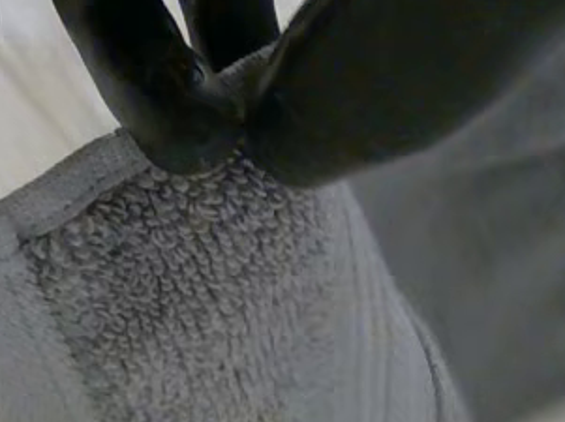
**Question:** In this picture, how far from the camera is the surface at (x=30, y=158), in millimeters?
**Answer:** 592

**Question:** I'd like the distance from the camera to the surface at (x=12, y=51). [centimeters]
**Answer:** 63.6

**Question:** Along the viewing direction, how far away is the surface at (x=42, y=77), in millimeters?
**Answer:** 633

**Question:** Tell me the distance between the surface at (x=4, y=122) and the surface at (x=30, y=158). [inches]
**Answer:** 1.6

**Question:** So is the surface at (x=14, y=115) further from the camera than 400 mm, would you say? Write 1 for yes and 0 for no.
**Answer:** 1

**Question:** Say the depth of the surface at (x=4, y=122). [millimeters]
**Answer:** 599

